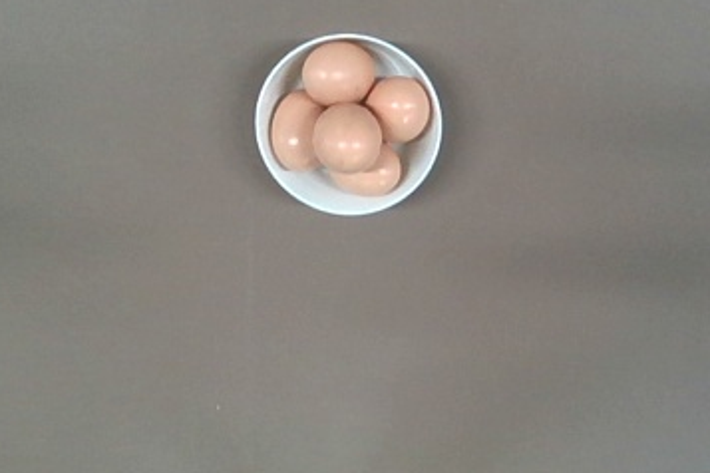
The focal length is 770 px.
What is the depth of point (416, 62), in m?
0.521
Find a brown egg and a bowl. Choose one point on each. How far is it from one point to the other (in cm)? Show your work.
Brown egg: pixel (341, 74), depth ≈ 47.7 cm
Bowl: pixel (313, 189), depth ≈ 52.0 cm
Gap across the image ≈ 7.2 cm
Depth gap = 52.0 - 47.7 = 4.3 cm
Straight-line distance = sqrt(gap across the image^2 + depth gap^2) = sqrt(7.2^2 + 4.3^2) = 8.4 cm
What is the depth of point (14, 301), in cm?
60.8
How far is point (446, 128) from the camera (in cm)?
53.8
